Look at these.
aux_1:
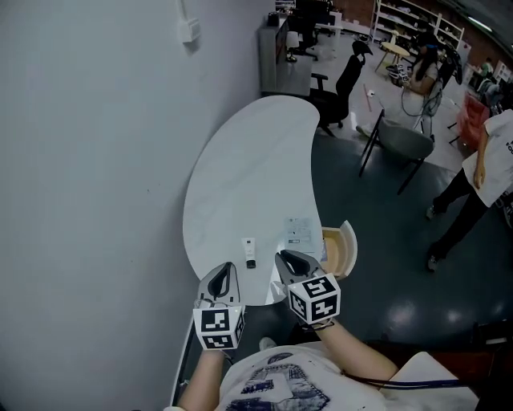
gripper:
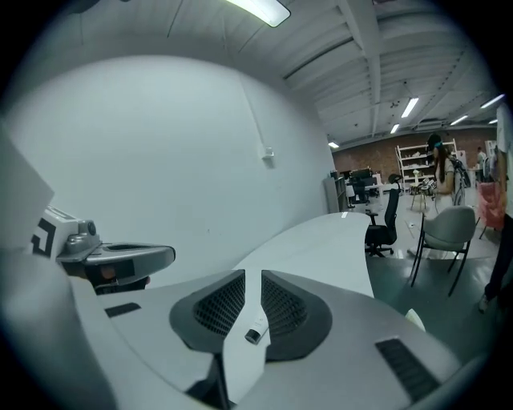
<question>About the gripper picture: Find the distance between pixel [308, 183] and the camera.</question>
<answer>1.198 meters</answer>
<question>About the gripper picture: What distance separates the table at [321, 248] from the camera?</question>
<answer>0.531 meters</answer>
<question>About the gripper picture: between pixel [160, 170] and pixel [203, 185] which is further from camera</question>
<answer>pixel [203, 185]</answer>
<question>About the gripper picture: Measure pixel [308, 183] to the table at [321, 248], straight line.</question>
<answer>0.852 meters</answer>
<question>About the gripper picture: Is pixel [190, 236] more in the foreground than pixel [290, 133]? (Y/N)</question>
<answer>Y</answer>
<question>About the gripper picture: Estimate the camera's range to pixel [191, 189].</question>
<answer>0.511 meters</answer>
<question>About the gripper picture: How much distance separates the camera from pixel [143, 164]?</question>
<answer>0.378 meters</answer>
